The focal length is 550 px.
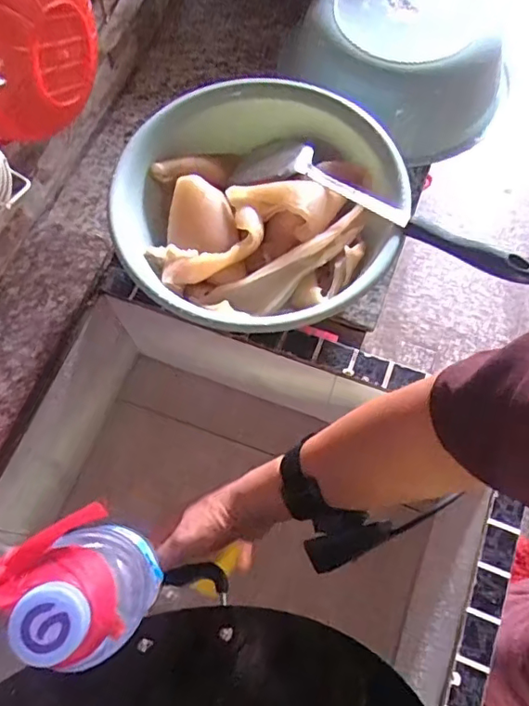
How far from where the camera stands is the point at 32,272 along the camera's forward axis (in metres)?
0.645

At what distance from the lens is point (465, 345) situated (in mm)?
1409

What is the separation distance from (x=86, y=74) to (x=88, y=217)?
0.190 m

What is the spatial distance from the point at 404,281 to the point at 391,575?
38.29 inches

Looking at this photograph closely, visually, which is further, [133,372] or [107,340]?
[133,372]

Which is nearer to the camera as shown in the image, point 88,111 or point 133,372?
point 88,111

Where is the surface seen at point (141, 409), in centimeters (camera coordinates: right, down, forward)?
(-17.5, 8.0, 79.0)

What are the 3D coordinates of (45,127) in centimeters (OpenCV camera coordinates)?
(-20.5, -21.1, 51.8)

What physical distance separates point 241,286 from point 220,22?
488mm

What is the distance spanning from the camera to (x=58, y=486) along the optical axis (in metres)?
0.714

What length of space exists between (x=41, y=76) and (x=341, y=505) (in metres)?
0.443

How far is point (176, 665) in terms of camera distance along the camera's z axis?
518mm

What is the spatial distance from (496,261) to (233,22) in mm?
569

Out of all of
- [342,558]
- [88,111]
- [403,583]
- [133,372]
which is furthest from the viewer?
[133,372]

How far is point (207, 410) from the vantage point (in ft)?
2.583

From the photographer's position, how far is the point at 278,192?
0.574 meters

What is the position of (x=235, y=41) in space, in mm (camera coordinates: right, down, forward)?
(-41, -434, 771)

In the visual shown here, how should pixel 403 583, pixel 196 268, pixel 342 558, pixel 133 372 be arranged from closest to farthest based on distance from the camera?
pixel 342 558, pixel 196 268, pixel 403 583, pixel 133 372

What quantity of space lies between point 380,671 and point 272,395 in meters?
0.393

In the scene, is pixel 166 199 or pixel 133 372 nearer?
pixel 166 199

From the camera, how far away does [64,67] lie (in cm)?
50.0

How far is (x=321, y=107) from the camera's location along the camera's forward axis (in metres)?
0.628

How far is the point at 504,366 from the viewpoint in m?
0.318
